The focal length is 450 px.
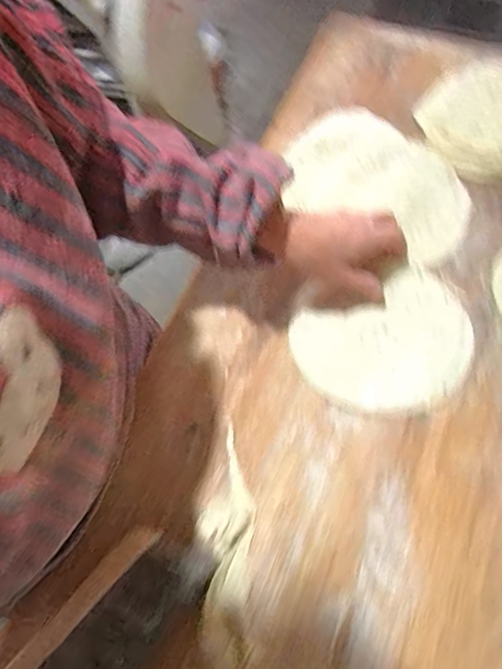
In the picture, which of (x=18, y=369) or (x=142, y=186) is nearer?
(x=18, y=369)

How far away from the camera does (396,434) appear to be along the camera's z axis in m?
0.397

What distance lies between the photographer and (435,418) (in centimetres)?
39.4

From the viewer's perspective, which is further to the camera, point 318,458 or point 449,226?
point 449,226

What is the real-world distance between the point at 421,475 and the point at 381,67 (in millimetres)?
511

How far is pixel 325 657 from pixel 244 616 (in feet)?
0.234

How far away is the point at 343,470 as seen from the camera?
15.73 inches

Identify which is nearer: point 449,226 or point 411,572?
point 411,572

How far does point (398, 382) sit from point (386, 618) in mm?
192

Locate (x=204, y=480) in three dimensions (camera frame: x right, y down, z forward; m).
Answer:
(-0.037, 0.129, 0.416)

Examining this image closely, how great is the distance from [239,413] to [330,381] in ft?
0.301

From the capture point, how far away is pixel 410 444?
1.290 feet

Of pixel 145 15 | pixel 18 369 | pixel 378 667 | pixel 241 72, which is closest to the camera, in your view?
pixel 18 369

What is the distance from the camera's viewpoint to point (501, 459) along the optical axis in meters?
0.374

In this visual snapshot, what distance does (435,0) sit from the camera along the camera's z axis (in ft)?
3.177

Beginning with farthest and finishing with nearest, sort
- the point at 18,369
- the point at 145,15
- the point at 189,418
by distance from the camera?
the point at 145,15 > the point at 189,418 > the point at 18,369

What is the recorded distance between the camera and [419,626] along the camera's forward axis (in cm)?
35.4

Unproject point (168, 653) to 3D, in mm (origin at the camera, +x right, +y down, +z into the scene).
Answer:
(-59, 243, 367)

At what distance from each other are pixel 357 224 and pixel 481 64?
1.134ft

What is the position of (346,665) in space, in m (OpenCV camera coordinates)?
(0.078, 0.259, 0.356)

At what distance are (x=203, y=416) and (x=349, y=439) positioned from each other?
5.48 inches

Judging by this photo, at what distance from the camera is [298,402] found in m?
0.427

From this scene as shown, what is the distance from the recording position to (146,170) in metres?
0.362
